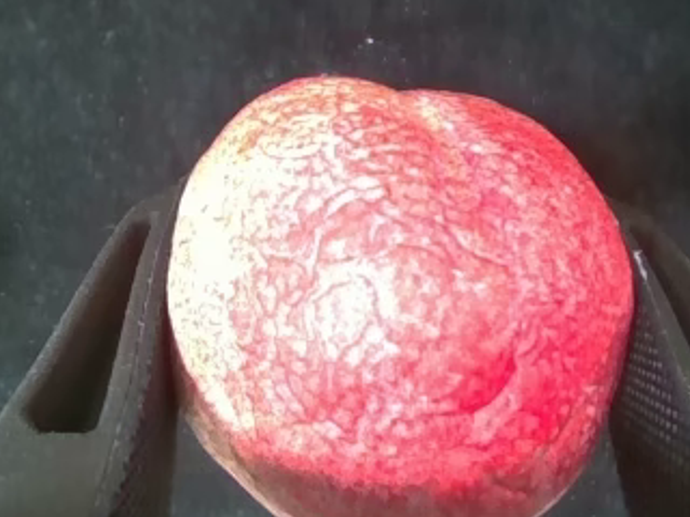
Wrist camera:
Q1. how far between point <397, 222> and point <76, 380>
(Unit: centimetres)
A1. 4.9

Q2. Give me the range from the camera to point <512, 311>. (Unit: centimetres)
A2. 8.9

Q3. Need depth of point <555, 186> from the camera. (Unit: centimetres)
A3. 10.0

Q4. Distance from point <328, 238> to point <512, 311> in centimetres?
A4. 2.5

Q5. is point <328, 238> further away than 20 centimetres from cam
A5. nope

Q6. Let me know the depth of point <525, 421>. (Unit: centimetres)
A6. 9.1

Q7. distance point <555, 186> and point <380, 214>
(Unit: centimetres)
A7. 2.8

